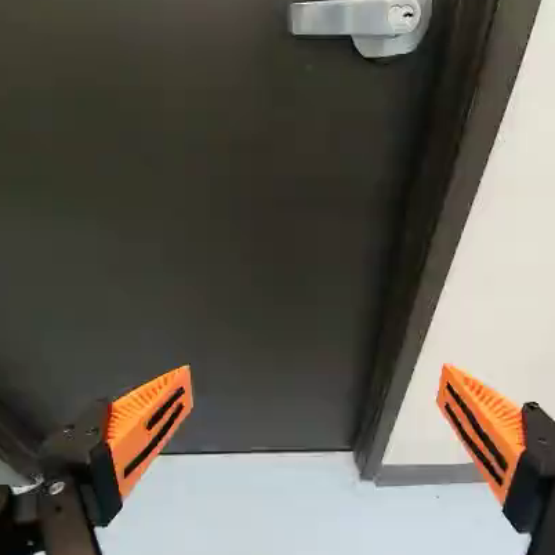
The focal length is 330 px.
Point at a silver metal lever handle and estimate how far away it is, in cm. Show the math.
Location: (395, 15)
Endpoints: (291, 24), (420, 13)
Span in the image = √((420 - 291)² + (24 - 13)²) = 129 px
Actual span ≈ 11.8 cm
Distance from the camera = focal length × actual span / span in the image = 330 × 11.8 / 129 = 30.2 cm
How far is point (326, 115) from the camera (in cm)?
40.6
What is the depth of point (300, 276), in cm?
56.7
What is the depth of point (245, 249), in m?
0.532
